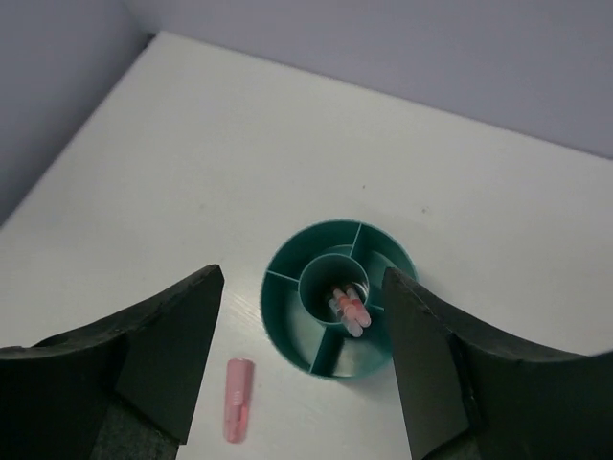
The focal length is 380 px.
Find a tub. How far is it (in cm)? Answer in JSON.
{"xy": [284, 318], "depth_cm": 40.7}
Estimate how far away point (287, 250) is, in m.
0.379
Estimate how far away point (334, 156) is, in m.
0.512
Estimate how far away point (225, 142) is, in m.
0.560
